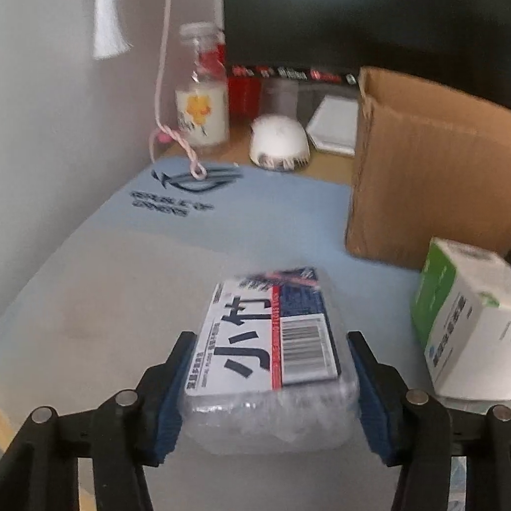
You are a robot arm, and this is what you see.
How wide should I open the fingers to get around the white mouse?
0.06 m.
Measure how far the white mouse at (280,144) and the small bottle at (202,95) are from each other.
0.09 m.
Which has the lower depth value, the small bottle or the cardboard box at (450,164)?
The cardboard box.
